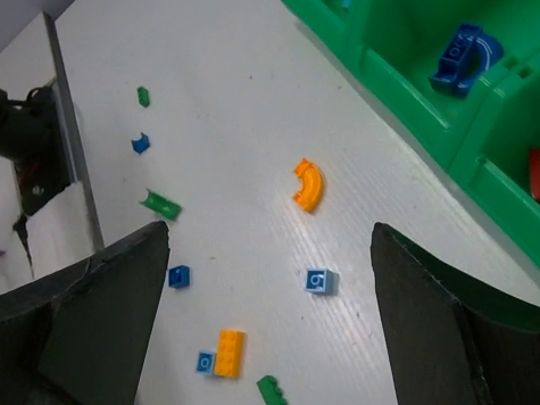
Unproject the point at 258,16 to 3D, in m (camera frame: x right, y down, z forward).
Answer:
(-0.012, -0.196, 0.459)

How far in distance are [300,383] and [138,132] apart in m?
0.323

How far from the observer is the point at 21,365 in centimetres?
7.1

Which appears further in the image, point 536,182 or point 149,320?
point 536,182

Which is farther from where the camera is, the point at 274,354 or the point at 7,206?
the point at 7,206

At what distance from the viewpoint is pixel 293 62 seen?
410 millimetres

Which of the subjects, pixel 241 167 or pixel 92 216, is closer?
pixel 241 167

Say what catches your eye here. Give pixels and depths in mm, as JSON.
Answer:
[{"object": "light blue brick", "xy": [320, 281], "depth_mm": 314}, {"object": "orange brick", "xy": [230, 352], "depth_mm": 335}]

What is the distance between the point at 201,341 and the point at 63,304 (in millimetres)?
293

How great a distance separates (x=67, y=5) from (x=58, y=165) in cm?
37.4

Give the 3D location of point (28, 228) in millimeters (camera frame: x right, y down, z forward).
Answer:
(-284, 30, 534)

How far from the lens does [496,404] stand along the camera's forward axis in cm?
6.2

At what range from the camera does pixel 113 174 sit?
0.497m

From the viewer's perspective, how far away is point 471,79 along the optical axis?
0.981 feet

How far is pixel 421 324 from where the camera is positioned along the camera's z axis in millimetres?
93

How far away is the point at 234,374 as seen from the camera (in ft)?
1.092

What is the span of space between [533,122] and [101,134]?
1.505 feet

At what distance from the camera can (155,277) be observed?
13.6 centimetres
